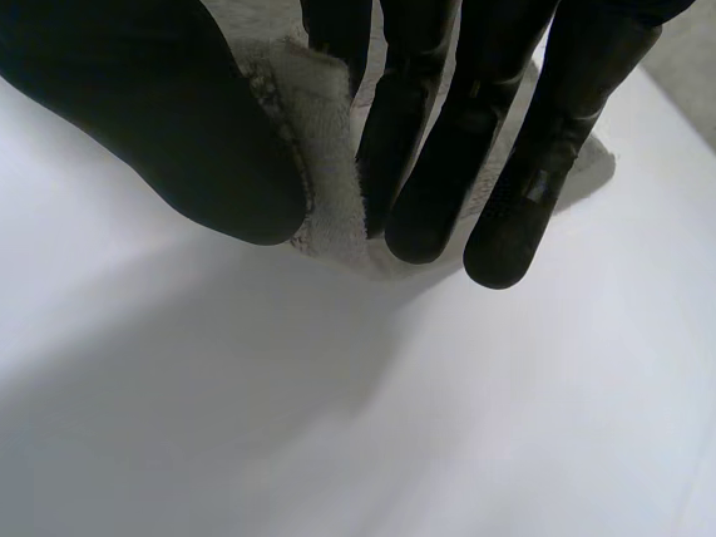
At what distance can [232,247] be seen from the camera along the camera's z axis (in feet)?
0.686

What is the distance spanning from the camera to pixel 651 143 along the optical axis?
48.9 cm

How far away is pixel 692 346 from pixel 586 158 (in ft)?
0.527

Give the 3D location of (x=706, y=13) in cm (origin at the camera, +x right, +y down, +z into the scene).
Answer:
(36.9, -27.1, 53.2)

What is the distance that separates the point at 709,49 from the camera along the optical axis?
21.36 inches

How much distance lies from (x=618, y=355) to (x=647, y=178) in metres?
0.214

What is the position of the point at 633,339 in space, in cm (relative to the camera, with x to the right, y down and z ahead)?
(18.1, 4.6, 32.6)

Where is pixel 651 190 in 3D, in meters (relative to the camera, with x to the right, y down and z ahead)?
(0.259, -0.069, 0.441)

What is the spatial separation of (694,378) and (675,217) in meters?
0.164

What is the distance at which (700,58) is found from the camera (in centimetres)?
55.0

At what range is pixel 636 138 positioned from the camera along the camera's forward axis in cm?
47.4

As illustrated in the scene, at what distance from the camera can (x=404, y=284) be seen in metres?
0.248

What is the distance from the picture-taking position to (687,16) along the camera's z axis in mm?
544

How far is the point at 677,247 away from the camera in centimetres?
41.7

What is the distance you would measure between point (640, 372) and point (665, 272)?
0.374 feet

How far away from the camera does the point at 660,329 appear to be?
13.69 inches

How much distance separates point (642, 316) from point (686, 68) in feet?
1.247
